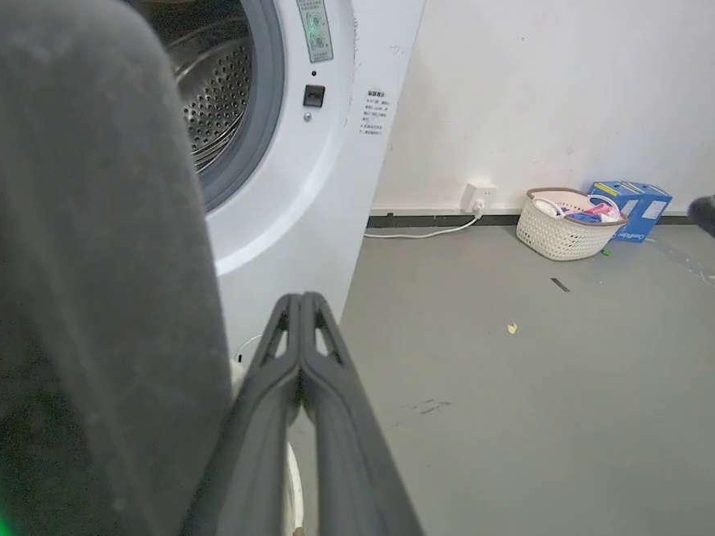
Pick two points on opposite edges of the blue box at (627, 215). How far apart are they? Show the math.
Actual size: about 20.1 cm
Opposite edges: (625, 239), (631, 182)
Apparent size = sqrt((631 - 625)^2 + (239 - 182)^2) = 57 px
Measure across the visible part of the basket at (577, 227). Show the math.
Actual size: about 28.0 cm
Opposite edges: (520, 215), (612, 235)
Apparent size = sqrt((612 - 520)^2 + (235 - 215)^2) = 94 px
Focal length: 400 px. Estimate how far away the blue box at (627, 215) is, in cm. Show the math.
Distance = focal length * actual size / apparent size = 400 * 20.1 / 57 = 141.1 cm
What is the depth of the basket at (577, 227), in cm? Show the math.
Distance = focal length * actual size / apparent size = 400 * 28.0 / 94 = 119.1 cm
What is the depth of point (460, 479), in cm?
61.7
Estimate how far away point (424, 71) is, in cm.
96.5
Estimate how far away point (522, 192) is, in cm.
129.0
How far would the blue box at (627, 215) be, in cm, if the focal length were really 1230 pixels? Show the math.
Distance = focal length * actual size / apparent size = 1230 * 20.1 / 57 = 433.7 cm
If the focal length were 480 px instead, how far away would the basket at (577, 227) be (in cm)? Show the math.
Distance = focal length * actual size / apparent size = 480 * 28.0 / 94 = 143.0 cm
